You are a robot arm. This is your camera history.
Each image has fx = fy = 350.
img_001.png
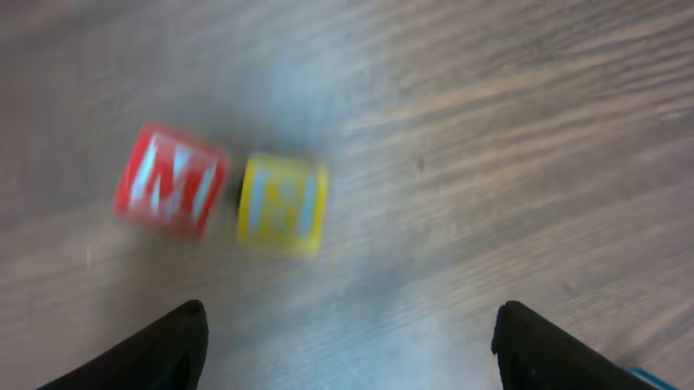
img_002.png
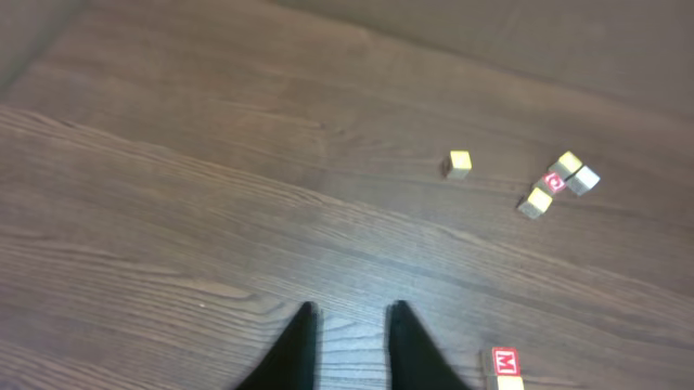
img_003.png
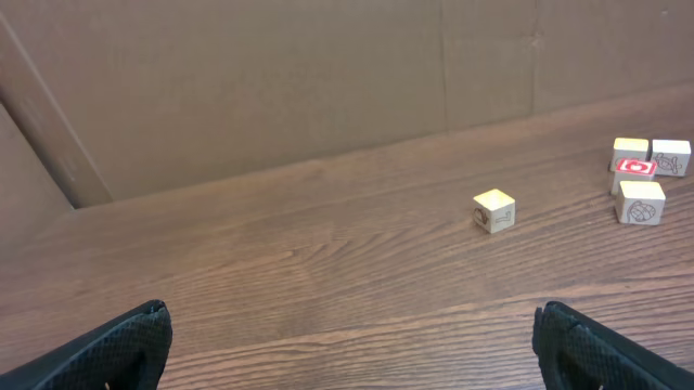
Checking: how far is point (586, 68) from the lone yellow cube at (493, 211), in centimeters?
39.9 cm
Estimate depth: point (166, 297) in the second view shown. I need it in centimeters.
42.3 cm
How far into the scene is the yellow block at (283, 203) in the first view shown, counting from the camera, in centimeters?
12.7 cm
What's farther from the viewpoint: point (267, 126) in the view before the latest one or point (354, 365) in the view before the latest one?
point (267, 126) in the view before the latest one
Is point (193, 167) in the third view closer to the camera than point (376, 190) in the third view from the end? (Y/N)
N
